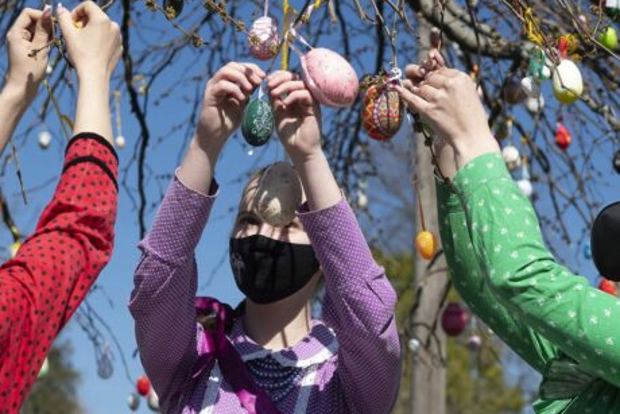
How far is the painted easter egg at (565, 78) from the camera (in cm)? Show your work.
Endpoints: (567, 58), (567, 104)
Actual span ~ 8.3 cm
Apparent span = 104 - 58 = 46 px
Focal length ~ 1260 px
Depth = focal length * actual span / apparent span = 1260 * 8.3 / 46 = 227.3 cm
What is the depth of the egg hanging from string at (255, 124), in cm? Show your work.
Endpoints: (261, 95), (254, 147)
Actual span ~ 7.7 cm
Apparent span = sqrt((261 - 254)**2 + (147 - 95)**2) = 52 px
Depth = focal length * actual span / apparent span = 1260 * 7.7 / 52 = 186.6 cm
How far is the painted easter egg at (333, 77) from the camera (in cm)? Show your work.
Endpoints: (328, 49), (329, 107)
Actual span ~ 8.9 cm
Apparent span = sqrt((329 - 328)**2 + (107 - 49)**2) = 58 px
Depth = focal length * actual span / apparent span = 1260 * 8.9 / 58 = 193.3 cm
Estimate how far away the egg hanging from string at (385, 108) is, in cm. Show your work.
Endpoints: (382, 81), (382, 142)
Actual span ~ 9.6 cm
Apparent span = 142 - 81 = 61 px
Depth = focal length * actual span / apparent span = 1260 * 9.6 / 61 = 198.3 cm
